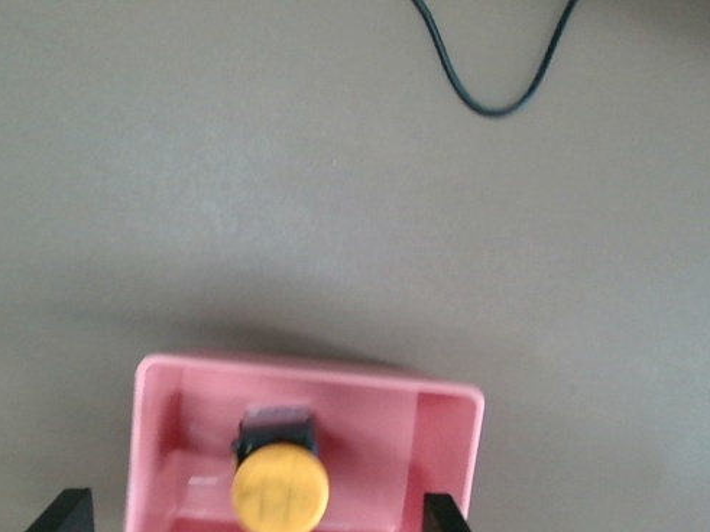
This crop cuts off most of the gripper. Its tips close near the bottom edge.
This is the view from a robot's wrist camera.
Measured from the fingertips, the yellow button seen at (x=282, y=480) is 5.8 centimetres away.
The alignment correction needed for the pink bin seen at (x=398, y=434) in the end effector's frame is 6.6 centimetres to the right and 2.8 centimetres down.
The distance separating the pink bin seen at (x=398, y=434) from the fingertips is 15.5 centimetres.
